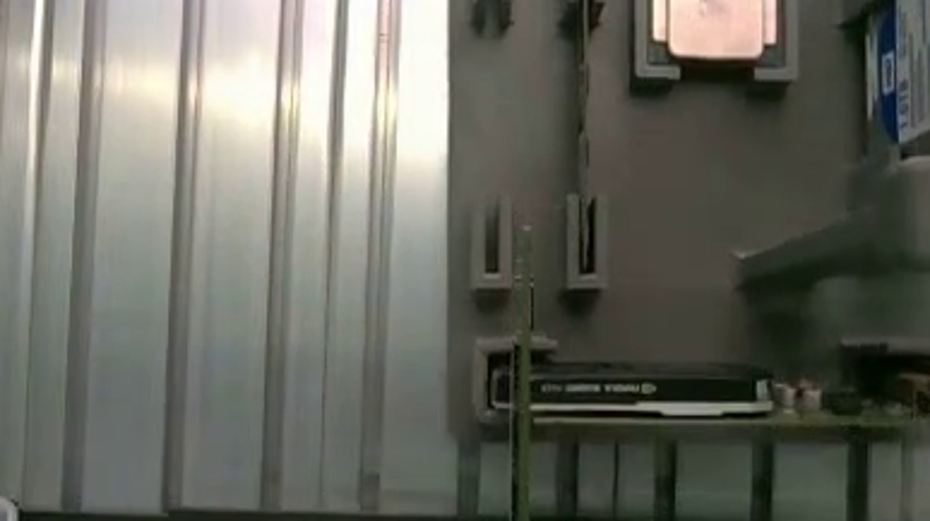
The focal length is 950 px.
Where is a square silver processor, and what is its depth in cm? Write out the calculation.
Location: (719, 20)
Edge pixels: (659, 7), (772, 7)
Size in the image = 772 - 659 = 113 px
Real size ≈ 4.5 cm
Distance from the camera = focal length * real size / size in the image = 950 * 4.5 / 113 = 37.8 cm
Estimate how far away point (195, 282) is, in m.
0.380
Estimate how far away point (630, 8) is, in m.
0.381
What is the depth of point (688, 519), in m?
0.385
